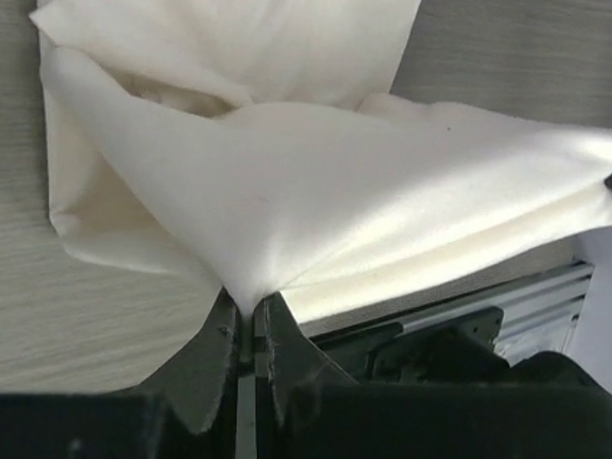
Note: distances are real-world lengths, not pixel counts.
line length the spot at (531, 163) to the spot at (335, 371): 17.7 cm
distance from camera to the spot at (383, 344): 51.8 cm
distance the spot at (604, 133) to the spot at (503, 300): 38.8 cm
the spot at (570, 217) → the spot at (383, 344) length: 27.5 cm
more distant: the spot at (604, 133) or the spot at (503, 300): the spot at (503, 300)
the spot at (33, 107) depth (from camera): 27.1 cm
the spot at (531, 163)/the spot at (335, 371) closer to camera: the spot at (335, 371)
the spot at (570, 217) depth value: 27.2 cm
